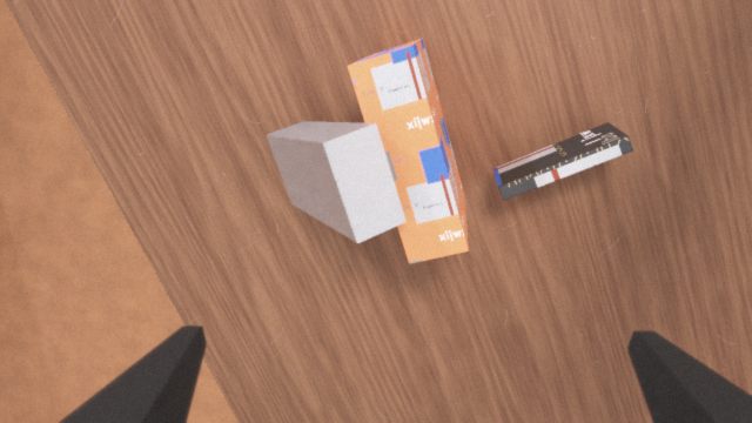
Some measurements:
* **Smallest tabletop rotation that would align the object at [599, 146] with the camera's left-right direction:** 26 degrees
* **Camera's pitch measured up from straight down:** 22 degrees
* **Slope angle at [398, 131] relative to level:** 0 degrees
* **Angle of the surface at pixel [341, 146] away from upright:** 58 degrees
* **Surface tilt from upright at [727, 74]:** 90 degrees
